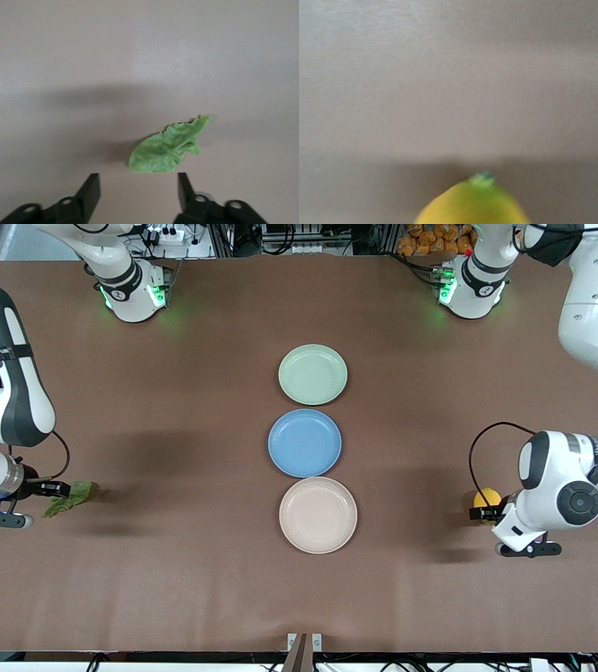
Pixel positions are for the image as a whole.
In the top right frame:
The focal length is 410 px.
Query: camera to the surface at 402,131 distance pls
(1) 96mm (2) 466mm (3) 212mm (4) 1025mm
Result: 3
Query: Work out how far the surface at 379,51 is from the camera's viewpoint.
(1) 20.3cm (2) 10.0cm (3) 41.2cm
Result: 1
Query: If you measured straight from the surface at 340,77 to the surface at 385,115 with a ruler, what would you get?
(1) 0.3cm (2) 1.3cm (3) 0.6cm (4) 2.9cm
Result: 4
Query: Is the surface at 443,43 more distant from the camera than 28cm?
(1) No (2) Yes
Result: 1
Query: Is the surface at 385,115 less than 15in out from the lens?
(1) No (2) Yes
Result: 2
